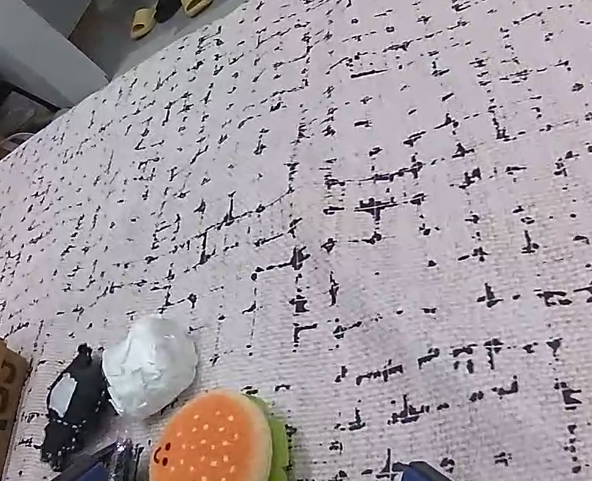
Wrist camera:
How far away does the point at [582, 77] sit from the point where this was shot?
(A) 10.2 cm
(B) 48.8 cm
(C) 22.3 cm
=> (C) 22.3 cm
Find the depth of the point at [351, 203].
(A) 25.4 cm
(B) 37.0 cm
=> (A) 25.4 cm
How much distance separates the camera from the point at [238, 328]?
(A) 24.8 cm
(B) 14.2 cm
=> (A) 24.8 cm
